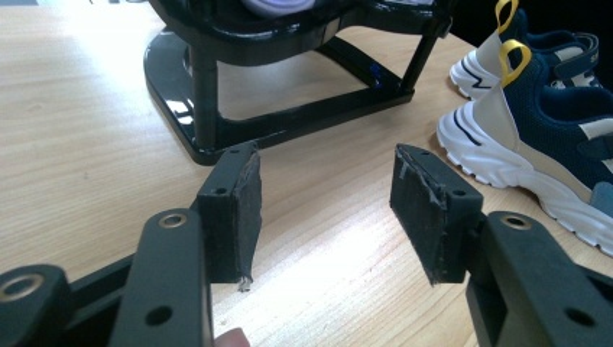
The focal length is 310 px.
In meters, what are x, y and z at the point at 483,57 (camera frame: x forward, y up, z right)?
(0.385, 0.144, 0.219)

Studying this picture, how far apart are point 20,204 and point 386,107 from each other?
0.320 meters

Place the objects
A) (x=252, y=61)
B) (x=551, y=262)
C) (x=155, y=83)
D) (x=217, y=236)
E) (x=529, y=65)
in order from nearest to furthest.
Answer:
(x=551, y=262)
(x=217, y=236)
(x=252, y=61)
(x=529, y=65)
(x=155, y=83)

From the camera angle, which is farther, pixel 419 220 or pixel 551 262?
pixel 419 220

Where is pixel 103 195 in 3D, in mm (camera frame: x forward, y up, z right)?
(203, -15, -132)

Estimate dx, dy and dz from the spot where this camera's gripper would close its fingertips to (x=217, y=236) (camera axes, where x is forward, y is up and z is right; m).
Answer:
(-0.031, -0.014, -0.033)

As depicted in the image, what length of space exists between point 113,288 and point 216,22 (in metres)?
0.149

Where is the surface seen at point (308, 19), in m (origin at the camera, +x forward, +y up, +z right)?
(0.195, 0.096, 0.001)

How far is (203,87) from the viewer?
0.198 meters

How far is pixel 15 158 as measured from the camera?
209mm

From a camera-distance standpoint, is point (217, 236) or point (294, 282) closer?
point (217, 236)

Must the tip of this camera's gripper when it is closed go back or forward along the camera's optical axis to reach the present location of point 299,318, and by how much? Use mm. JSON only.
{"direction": "forward", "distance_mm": 63}

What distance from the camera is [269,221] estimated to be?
21.6 centimetres

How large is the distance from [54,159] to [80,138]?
2.5 centimetres

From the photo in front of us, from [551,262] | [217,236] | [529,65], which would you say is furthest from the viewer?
[529,65]

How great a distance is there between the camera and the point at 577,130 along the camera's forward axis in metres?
0.232

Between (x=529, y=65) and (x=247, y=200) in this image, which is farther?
(x=529, y=65)

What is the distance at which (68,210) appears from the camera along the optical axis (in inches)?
7.54

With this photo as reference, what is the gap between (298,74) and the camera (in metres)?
0.362

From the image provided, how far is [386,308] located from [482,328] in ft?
0.426

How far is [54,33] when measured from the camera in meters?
0.320

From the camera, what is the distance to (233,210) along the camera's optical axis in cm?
8.0

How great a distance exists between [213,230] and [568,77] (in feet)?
1.412

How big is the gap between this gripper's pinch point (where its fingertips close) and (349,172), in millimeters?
156

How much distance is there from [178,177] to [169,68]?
129mm

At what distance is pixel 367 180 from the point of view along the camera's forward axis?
0.264m

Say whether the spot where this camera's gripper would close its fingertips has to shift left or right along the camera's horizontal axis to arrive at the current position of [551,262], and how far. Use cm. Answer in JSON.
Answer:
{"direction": "right", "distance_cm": 3.6}
